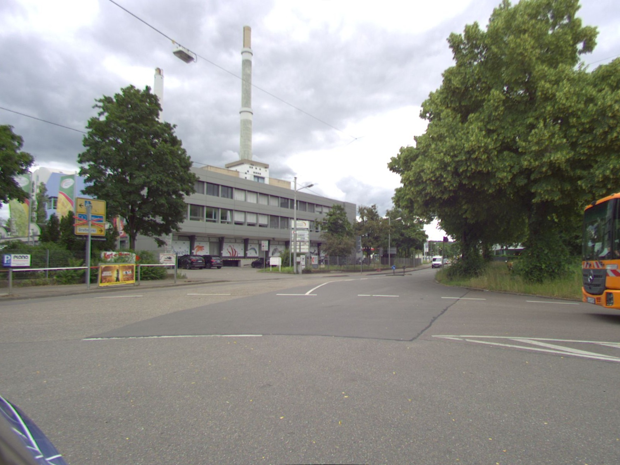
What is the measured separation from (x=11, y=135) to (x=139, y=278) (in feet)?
29.5

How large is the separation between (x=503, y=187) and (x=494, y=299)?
496cm

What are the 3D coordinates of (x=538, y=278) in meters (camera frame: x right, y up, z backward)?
(10.03, -1.98, -16.46)

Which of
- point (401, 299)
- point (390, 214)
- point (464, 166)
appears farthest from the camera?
point (390, 214)

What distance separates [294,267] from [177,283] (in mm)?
15687

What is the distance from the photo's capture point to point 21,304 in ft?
40.6

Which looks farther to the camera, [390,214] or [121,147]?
[390,214]

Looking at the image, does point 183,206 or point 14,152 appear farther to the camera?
point 183,206

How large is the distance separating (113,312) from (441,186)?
43.1 ft

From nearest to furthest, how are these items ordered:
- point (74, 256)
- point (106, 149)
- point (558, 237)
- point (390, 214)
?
point (558, 237), point (74, 256), point (106, 149), point (390, 214)

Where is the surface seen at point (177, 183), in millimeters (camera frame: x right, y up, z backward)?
(-8134, 2919, -24229)

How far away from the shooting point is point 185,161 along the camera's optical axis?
987 inches

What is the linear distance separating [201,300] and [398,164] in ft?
66.2

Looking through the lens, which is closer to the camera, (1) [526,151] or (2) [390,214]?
(1) [526,151]

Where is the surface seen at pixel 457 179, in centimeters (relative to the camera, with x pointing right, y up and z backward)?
(637, 222, -1636)

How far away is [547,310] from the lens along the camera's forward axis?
1023 cm

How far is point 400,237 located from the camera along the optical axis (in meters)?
75.2

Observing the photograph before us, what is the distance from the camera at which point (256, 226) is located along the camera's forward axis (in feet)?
194

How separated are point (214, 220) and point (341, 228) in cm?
1738

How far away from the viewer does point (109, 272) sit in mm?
16759

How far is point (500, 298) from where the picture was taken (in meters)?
13.7

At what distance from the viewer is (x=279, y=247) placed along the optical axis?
220ft

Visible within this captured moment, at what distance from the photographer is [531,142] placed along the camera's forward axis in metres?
14.5
